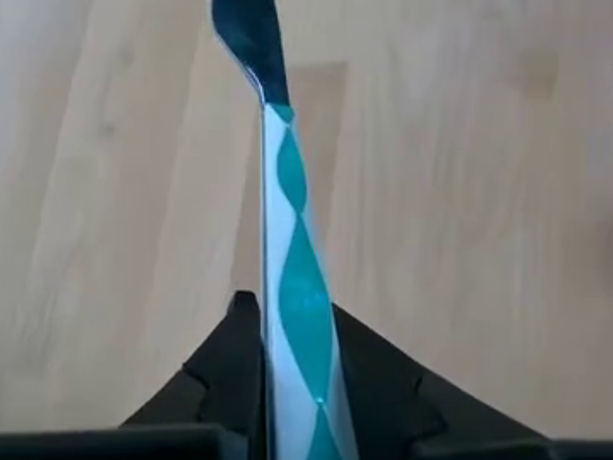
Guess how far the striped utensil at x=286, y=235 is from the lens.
90 millimeters
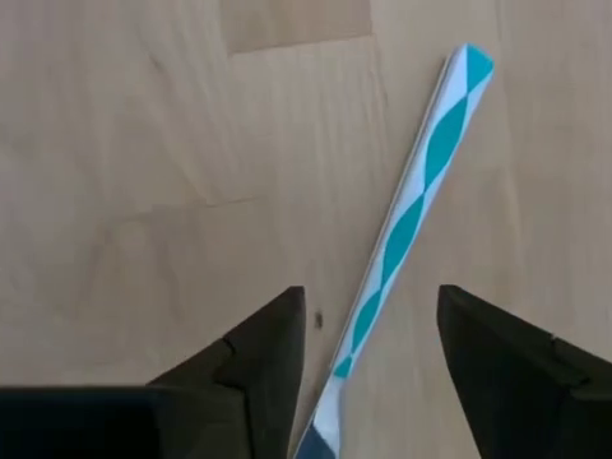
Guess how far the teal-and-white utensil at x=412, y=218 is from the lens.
142 millimeters
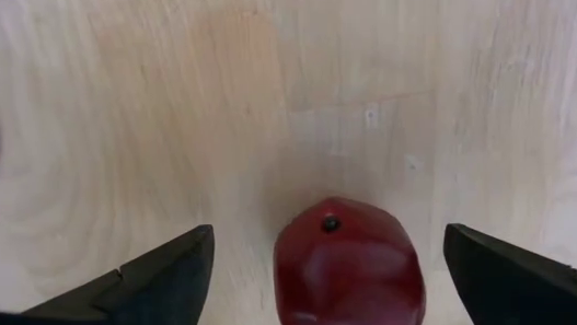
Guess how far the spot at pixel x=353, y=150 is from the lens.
119 millimeters
